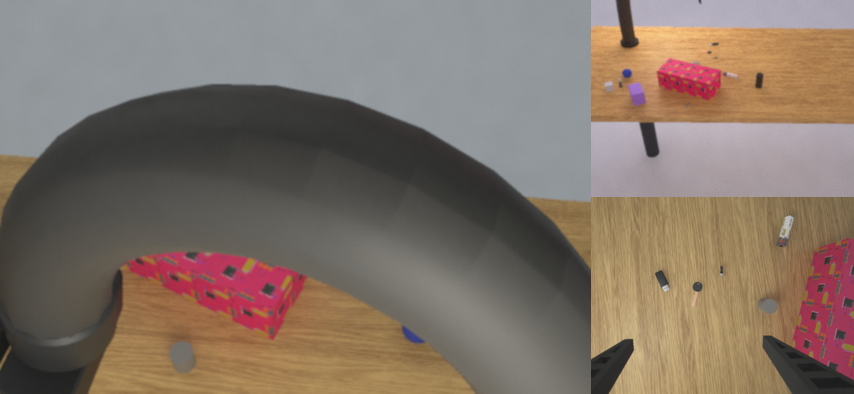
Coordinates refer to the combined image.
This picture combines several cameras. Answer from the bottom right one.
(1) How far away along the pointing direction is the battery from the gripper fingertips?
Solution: 26 cm
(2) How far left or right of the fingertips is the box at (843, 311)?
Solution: 24 cm to the right
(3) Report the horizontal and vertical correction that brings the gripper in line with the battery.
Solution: 19 cm to the right / 9 cm up
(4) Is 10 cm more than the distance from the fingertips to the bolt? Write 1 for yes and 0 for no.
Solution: 0
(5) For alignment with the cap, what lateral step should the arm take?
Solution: 14 cm to the right
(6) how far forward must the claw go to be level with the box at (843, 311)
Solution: 17 cm
